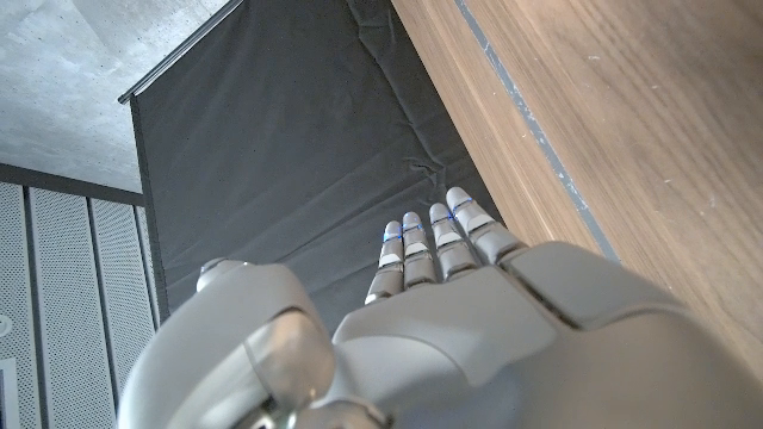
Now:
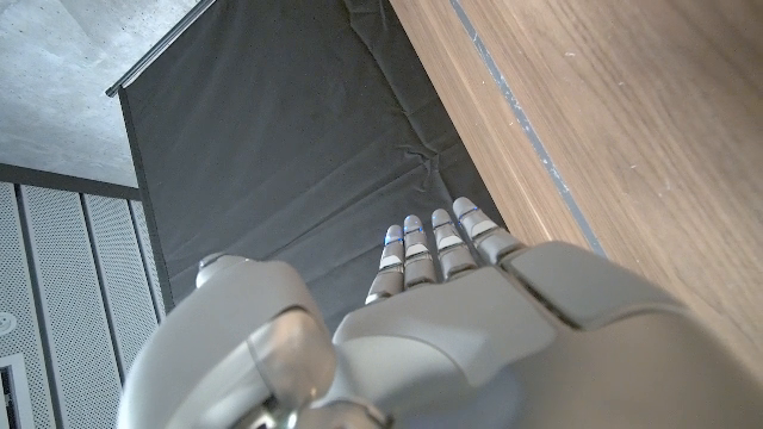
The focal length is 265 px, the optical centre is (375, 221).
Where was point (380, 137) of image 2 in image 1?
[386, 149]
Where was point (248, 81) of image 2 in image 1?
[256, 91]
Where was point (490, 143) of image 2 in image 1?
[500, 157]
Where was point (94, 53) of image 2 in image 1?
[110, 61]
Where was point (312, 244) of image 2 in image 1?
[313, 256]
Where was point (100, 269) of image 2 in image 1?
[101, 275]
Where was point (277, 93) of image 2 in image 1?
[284, 103]
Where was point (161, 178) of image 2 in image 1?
[165, 184]
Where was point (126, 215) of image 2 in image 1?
[131, 220]
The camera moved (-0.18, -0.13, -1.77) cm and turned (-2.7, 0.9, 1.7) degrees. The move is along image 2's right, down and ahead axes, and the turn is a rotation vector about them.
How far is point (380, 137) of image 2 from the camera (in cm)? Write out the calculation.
In image 1: (386, 149)
Lens distortion: small
With the camera's turn undone = (386, 149) rotated by (2.7, -0.9, -1.7) degrees = (380, 135)
Disparity in y = 135 − 137 = -2 px, too small to triangulate
Depth ≈ 60.2 cm
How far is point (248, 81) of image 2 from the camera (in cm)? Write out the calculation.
In image 1: (256, 91)
Lens distortion: small, but non-square pixels can throw off triangulation
Depth ≈ 73.3 cm
